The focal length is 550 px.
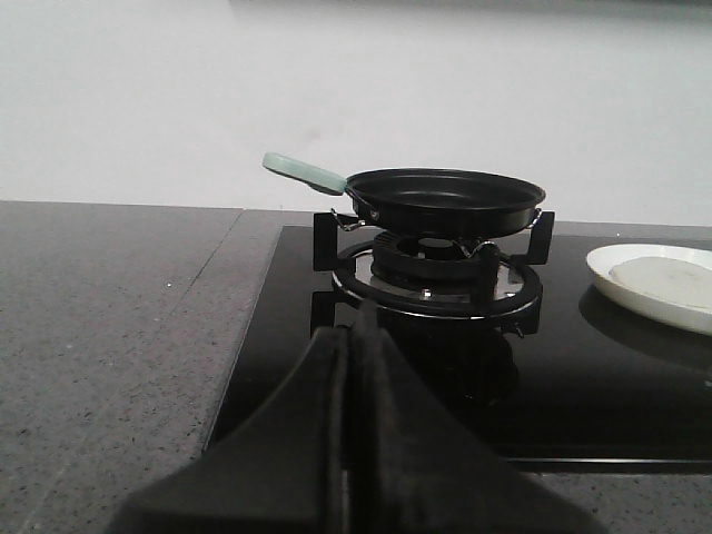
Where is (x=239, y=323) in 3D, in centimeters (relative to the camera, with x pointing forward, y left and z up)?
(39.5, 8.4, -5.7)

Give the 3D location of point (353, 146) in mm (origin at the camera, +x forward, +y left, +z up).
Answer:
(713, 4, 128)

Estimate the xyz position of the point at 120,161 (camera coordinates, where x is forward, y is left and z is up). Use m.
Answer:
(0.708, 0.302, 0.106)

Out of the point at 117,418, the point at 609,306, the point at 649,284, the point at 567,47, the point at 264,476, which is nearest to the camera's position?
the point at 264,476

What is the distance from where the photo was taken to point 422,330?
0.385 metres

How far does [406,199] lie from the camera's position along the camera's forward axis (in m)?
0.509

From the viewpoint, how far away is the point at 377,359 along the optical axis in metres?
0.099

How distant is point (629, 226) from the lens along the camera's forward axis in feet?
2.404

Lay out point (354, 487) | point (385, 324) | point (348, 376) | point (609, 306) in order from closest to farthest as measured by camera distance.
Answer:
1. point (354, 487)
2. point (348, 376)
3. point (385, 324)
4. point (609, 306)

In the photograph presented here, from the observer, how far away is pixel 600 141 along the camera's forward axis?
72.0cm

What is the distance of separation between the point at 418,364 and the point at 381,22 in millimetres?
471

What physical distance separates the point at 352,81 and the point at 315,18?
85 millimetres

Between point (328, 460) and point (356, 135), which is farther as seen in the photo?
point (356, 135)

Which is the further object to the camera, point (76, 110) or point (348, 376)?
point (76, 110)

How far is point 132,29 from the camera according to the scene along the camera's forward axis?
656 millimetres

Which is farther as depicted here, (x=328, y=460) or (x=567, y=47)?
(x=567, y=47)

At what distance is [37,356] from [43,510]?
0.467ft

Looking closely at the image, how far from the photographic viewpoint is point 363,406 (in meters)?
0.095

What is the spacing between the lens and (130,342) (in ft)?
1.190

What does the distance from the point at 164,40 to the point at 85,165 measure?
19.0cm

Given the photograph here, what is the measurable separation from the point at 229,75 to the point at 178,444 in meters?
0.518

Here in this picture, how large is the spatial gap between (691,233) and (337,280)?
514mm

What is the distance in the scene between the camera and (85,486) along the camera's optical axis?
236mm
